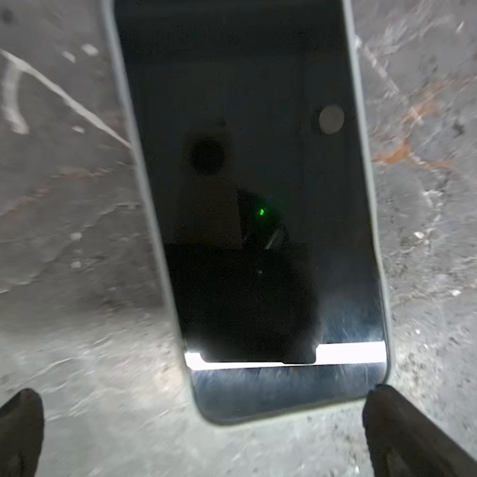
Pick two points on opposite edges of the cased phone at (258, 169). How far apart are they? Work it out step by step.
Real span: about 8.1 cm
Opposite edges: (140, 192), (367, 149)
Span in the image = sqrt((367 - 140)^2 + (192 - 149)^2) = 231 px
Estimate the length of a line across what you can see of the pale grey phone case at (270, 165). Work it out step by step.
Real span: about 8.1 cm
Opposite edges: (139, 191), (368, 147)
Span in the image = sqrt((368 - 139)^2 + (191 - 147)^2) = 233 px
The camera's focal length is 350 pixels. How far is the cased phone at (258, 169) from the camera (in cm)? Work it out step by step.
Depth = focal length * real span / span in the image = 350 * 8.1 / 231 = 12.3 cm
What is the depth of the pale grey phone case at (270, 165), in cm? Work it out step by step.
Depth = focal length * real span / span in the image = 350 * 8.1 / 233 = 12.2 cm
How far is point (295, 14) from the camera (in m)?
0.117
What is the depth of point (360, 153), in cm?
12.4
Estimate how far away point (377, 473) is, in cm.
9.0
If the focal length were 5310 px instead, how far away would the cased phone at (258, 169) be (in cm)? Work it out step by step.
Depth = focal length * real span / span in the image = 5310 * 8.1 / 231 = 186.2 cm
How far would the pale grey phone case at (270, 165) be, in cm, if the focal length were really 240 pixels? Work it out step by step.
Depth = focal length * real span / span in the image = 240 * 8.1 / 233 = 8.3 cm
